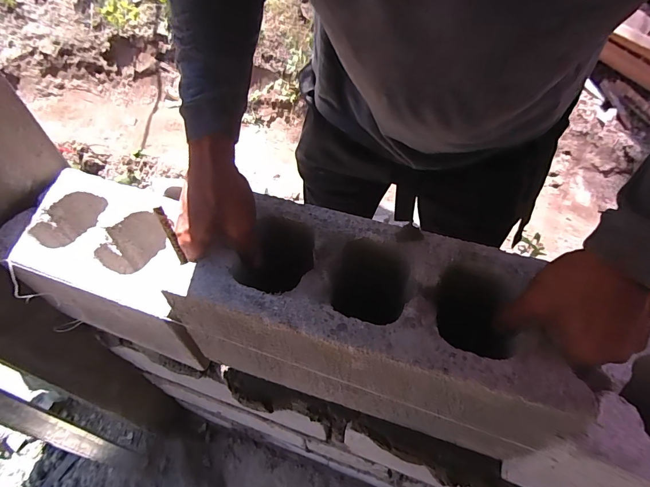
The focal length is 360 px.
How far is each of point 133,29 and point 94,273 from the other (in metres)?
2.023

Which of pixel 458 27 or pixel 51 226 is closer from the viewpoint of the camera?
pixel 458 27

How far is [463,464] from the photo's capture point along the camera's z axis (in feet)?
1.573

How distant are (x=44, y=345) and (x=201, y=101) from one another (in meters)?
0.522

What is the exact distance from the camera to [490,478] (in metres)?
0.471

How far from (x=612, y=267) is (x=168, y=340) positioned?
1.538ft

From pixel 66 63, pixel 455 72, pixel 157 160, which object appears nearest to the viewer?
pixel 455 72

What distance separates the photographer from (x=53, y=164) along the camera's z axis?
0.522m

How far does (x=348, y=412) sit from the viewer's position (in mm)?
527

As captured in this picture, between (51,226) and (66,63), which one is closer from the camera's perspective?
(51,226)

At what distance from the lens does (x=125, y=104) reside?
75.14 inches

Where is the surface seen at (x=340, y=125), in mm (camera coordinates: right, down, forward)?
(23, -171, 528)

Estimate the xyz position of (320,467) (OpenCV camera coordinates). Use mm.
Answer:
(-15, 670, 1086)

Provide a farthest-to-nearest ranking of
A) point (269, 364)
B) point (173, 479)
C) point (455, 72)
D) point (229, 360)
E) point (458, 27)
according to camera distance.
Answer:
point (173, 479)
point (229, 360)
point (269, 364)
point (455, 72)
point (458, 27)

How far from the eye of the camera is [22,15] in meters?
2.031

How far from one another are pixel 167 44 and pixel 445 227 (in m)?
1.927

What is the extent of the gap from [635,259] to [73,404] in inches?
57.71

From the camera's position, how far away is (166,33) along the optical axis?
190.3 cm

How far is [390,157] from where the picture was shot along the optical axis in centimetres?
51.7

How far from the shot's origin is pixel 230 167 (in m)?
0.360

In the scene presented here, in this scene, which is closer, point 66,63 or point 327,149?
point 327,149

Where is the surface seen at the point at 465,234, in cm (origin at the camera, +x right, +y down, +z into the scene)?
(23.9, -1.5, 61.9)

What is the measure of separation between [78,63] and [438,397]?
2430 millimetres
